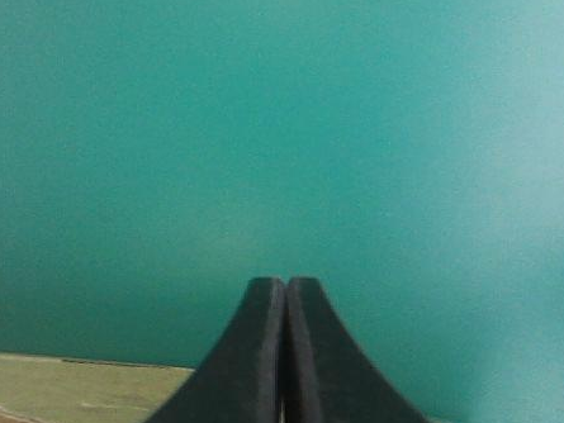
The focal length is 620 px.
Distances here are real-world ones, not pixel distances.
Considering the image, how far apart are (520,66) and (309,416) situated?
0.225 meters

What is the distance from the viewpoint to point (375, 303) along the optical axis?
0.291 meters

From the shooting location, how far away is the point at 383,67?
0.293 m

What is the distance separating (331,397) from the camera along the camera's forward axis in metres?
0.081

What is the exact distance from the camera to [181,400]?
0.080m

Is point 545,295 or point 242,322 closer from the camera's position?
point 242,322

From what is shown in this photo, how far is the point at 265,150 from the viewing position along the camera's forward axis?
0.325m

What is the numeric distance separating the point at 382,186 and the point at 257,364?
21.1 centimetres

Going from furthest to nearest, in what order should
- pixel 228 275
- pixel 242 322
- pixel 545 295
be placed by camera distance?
pixel 228 275, pixel 545 295, pixel 242 322

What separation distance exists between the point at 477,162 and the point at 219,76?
0.148 m

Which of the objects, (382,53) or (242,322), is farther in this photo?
(382,53)

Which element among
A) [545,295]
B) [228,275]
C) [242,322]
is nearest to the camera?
[242,322]

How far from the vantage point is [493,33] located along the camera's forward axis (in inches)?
10.54

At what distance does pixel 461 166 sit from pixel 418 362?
87 mm

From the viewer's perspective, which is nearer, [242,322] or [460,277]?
[242,322]

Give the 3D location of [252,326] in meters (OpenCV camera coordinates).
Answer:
(-0.005, 0.018, 0.099)

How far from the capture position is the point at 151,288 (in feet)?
1.166

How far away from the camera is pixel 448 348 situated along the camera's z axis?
0.274 m

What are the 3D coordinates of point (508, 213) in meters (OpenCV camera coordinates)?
(0.094, 0.001, 0.263)

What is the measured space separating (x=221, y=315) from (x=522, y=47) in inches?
7.70

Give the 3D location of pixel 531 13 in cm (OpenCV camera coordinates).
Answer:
(10.5, -8.4, 26.0)

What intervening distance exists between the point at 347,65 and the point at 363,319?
12.2cm

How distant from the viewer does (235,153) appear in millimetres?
334
